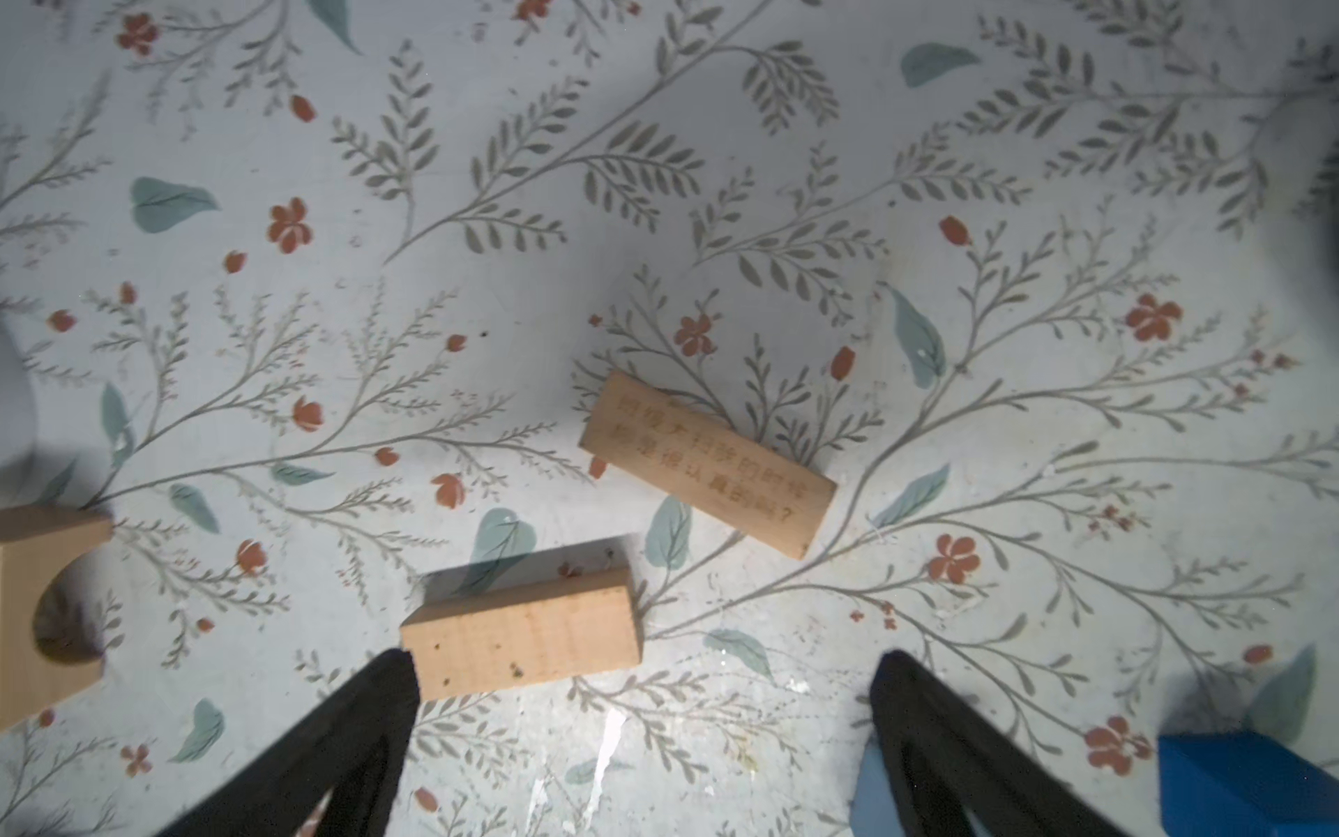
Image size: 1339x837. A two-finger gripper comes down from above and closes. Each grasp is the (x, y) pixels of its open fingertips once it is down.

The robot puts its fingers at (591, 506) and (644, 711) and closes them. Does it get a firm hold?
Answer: Yes

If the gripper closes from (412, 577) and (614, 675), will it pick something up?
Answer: No

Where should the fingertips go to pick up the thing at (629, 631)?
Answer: [[515, 552], [544, 698]]

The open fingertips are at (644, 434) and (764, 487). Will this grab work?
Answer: No

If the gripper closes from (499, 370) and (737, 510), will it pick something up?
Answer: No

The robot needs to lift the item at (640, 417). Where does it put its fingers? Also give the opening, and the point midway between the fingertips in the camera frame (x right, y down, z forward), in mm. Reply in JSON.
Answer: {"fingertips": [[672, 528], [736, 390]], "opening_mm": 47, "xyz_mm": [19, 16, 151]}

